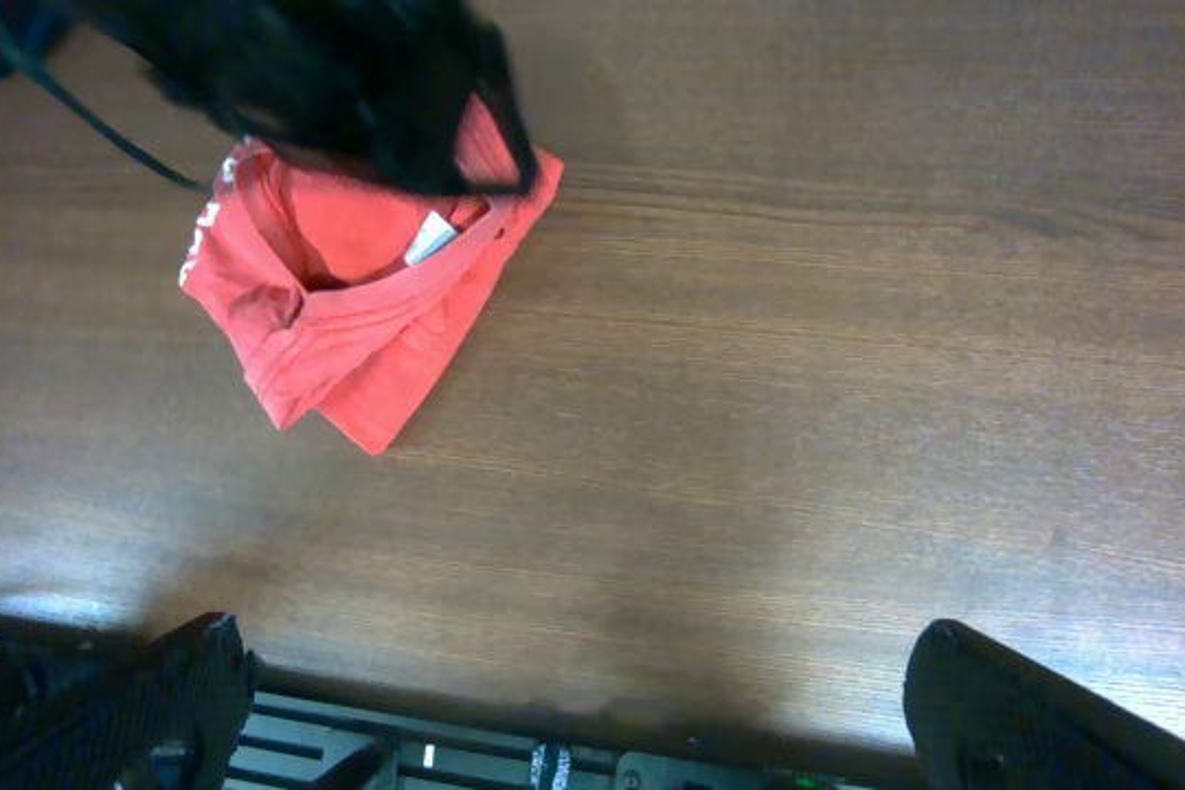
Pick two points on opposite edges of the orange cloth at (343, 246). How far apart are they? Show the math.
Real size ≈ 18.3 cm
Edges: (221, 169), (470, 326)
Apparent size = √((470 − 221)² + (326 − 169)²) = 294 px
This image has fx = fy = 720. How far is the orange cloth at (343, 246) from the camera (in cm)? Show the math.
Distance from the camera = focal length × real size / apparent size = 720 × 18.3 / 294 = 44.8 cm
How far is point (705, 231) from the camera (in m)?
0.454
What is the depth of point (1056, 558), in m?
0.393
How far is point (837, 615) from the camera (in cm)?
40.8
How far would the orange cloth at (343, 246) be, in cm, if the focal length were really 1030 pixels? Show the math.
Distance from the camera = focal length × real size / apparent size = 1030 × 18.3 / 294 = 64.1 cm
